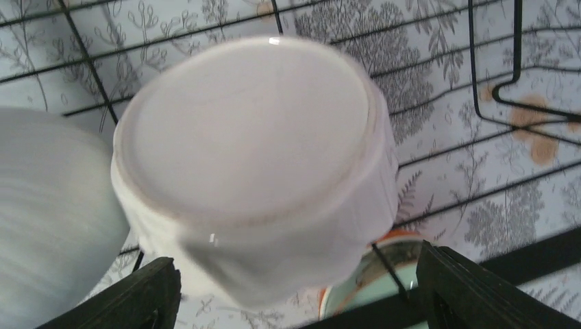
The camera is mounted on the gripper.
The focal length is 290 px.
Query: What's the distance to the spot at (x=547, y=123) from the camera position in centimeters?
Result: 26.9 cm
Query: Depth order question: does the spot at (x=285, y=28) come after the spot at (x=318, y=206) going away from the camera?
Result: Yes
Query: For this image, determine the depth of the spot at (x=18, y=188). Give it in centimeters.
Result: 11.3 cm
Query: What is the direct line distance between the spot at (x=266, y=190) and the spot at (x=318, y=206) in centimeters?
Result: 1.9 cm
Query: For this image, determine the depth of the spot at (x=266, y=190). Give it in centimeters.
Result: 10.3 cm
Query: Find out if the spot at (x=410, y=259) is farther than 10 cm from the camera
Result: Yes
